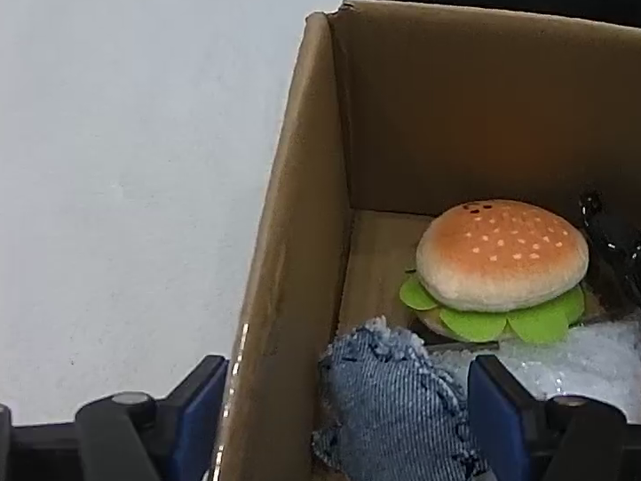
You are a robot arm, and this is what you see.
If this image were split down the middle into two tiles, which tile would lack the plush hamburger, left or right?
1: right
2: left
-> 2
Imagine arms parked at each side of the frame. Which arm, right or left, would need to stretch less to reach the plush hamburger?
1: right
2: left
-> 1
